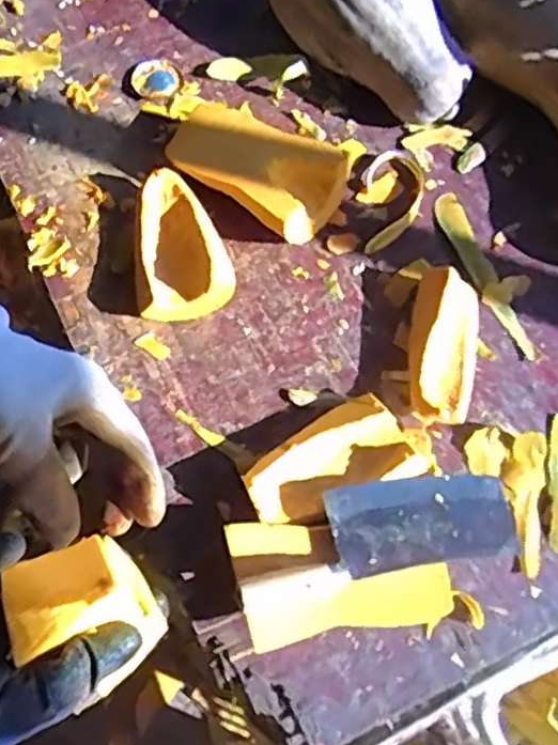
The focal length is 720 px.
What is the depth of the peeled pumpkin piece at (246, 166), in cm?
85.2
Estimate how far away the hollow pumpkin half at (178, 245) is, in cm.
81.4
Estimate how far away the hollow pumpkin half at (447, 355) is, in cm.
77.0
